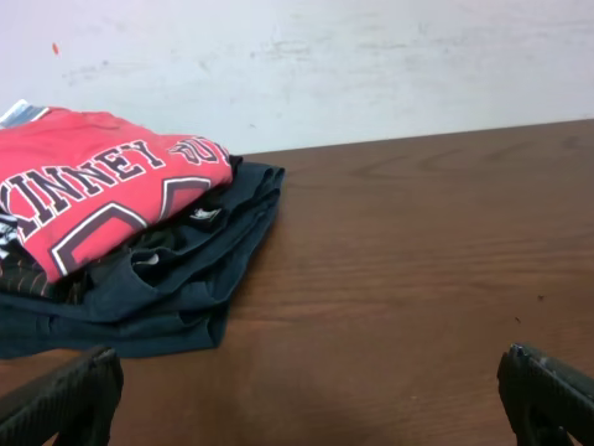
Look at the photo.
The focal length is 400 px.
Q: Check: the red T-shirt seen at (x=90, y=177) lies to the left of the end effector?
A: Yep.
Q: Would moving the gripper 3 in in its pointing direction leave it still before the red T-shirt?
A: Yep.
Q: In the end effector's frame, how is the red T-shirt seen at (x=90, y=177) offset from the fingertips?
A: Left 6.4 in, down 1.1 in, forward 8.2 in.
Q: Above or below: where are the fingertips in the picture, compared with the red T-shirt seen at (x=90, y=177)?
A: Below.
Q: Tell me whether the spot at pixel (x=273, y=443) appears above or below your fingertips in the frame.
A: Below.
